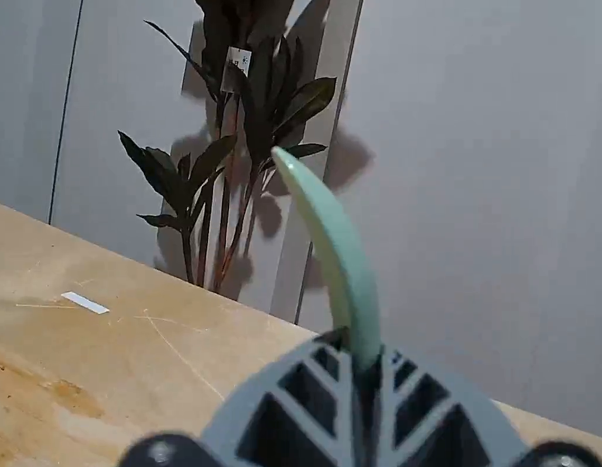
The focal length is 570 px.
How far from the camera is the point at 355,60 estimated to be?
1803 mm

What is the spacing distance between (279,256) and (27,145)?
4.160 ft

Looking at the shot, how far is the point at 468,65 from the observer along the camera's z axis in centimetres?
162.5

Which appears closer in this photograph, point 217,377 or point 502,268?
point 217,377

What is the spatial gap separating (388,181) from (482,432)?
1732mm

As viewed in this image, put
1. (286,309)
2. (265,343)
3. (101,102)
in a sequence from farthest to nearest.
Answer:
(101,102), (286,309), (265,343)

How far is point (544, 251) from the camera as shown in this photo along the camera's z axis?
5.139ft

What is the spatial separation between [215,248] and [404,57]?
848 millimetres

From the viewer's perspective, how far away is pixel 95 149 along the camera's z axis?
2.39 m

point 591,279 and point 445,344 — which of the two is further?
point 445,344

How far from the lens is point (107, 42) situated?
230.9cm

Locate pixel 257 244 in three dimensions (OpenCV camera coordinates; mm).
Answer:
(-146, 42, 1861)

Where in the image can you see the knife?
[336,255]

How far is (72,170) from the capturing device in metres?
2.47

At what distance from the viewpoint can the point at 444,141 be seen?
168.4 centimetres

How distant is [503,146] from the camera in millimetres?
1596

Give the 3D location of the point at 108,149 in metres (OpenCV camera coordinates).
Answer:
(-0.795, -0.335, 2.352)

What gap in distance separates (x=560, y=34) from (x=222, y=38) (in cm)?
95.0
